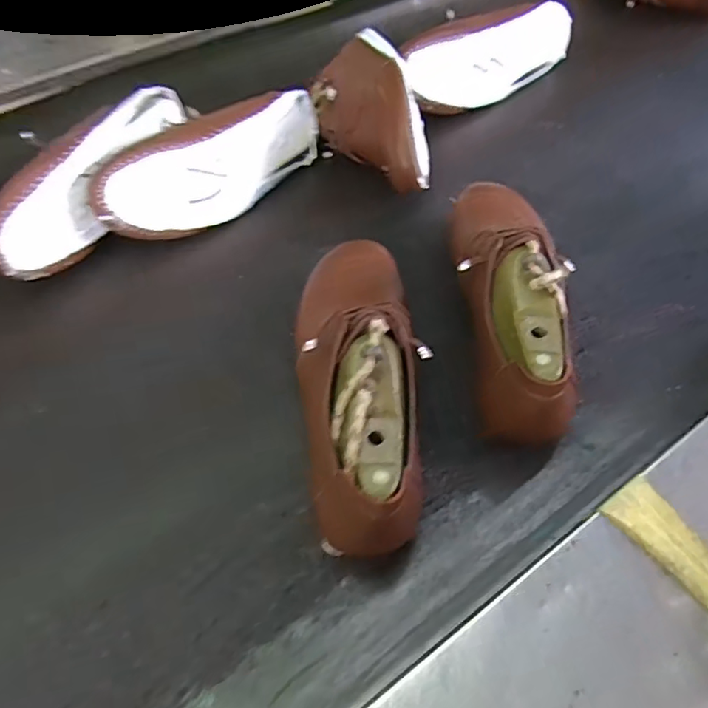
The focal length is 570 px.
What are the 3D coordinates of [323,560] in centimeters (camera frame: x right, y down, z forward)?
(-1.9, 12.7, 35.3)

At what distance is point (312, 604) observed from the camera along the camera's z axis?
33.7 cm

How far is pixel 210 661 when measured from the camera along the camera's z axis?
1.055ft

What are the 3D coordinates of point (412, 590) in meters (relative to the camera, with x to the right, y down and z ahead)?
(0.034, 0.141, 0.340)

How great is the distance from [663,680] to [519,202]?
1.180ft

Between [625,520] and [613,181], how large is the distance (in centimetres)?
38.8

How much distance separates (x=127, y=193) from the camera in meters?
0.463

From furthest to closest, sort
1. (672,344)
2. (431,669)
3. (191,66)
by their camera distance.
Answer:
1. (191,66)
2. (672,344)
3. (431,669)

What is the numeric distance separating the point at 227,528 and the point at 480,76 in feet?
1.722

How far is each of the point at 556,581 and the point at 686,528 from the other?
8.3 centimetres

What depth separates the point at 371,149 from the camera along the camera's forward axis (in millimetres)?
541

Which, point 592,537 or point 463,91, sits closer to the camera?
point 592,537

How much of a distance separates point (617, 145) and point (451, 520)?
46.1 centimetres

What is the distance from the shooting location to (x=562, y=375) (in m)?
0.344

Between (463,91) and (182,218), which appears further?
(463,91)

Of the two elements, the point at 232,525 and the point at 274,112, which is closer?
the point at 232,525

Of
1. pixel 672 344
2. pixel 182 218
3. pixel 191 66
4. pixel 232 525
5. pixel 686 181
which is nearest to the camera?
pixel 232 525

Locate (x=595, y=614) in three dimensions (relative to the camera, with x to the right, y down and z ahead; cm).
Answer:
(12.5, 13.5, 29.6)

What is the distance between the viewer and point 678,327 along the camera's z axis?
45.1 cm

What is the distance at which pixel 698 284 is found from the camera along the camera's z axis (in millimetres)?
482

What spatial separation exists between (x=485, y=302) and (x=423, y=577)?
0.185 metres

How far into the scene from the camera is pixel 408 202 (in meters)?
0.537

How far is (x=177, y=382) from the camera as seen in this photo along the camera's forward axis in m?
0.435
